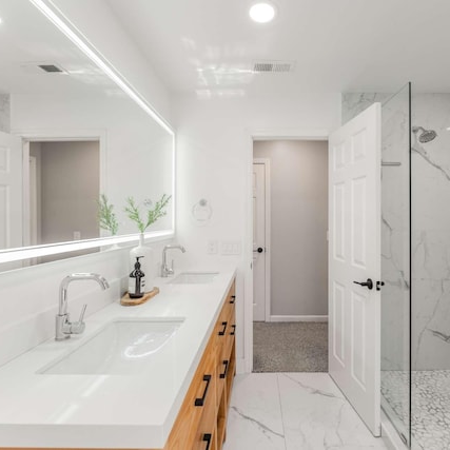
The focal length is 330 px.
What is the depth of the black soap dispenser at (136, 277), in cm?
169.3
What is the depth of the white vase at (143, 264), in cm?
182.1
